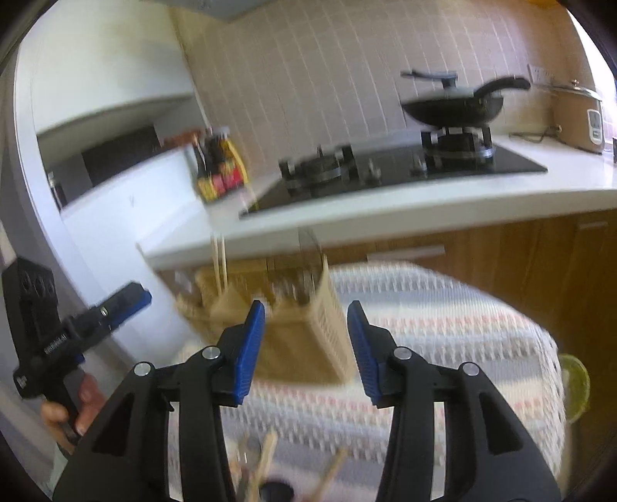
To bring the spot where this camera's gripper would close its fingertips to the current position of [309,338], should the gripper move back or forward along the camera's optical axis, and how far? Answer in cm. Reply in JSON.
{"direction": "forward", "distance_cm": 7.0}

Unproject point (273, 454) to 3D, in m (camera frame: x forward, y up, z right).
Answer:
(0.197, -0.234, -0.039)

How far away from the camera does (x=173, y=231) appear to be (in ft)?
2.323

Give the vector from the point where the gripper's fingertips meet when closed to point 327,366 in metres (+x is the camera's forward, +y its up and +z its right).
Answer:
(0.101, -0.085, 0.020)

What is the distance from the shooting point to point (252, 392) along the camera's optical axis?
0.282 meters

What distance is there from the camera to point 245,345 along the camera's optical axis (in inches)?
3.27

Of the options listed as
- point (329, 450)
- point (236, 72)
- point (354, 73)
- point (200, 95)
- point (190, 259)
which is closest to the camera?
point (329, 450)

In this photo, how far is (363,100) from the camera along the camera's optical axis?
74.1 cm

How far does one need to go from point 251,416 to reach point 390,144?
89.3 cm

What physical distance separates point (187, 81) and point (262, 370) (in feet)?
3.802

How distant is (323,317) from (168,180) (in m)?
0.791

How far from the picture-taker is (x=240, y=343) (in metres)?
0.084

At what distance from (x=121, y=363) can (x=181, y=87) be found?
109.5cm

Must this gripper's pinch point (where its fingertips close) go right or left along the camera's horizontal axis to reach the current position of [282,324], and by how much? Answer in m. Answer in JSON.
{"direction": "left", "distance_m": 0.022}

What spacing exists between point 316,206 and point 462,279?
333 millimetres

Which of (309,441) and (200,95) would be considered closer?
(309,441)

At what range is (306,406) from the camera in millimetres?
245

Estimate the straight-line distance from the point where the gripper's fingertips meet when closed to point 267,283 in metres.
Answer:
0.149

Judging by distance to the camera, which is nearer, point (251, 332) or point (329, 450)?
point (251, 332)

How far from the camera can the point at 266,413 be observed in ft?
0.819

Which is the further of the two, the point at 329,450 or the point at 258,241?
the point at 258,241

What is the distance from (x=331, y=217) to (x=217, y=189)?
600 millimetres

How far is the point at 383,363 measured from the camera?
0.073 metres

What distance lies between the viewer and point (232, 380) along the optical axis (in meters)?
0.065

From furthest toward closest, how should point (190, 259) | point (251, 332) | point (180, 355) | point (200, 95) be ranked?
point (200, 95)
point (190, 259)
point (180, 355)
point (251, 332)

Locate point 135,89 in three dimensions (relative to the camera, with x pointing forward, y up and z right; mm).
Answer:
(531, 582, -617)

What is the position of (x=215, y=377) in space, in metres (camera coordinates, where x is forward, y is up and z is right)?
(0.066, -0.041, -0.030)
